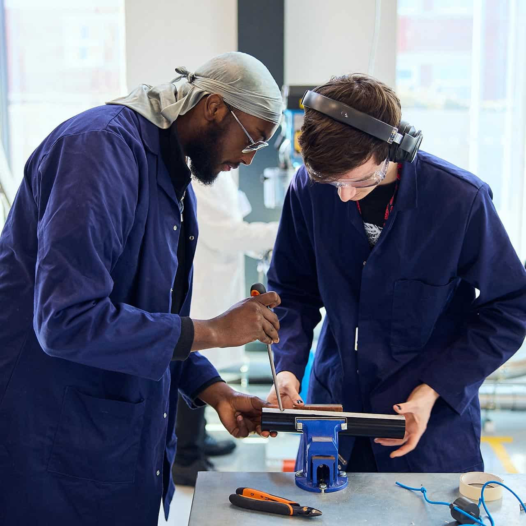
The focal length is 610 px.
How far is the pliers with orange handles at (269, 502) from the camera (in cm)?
109.0
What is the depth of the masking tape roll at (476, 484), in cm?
112.8
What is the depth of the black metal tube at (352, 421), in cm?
118.7
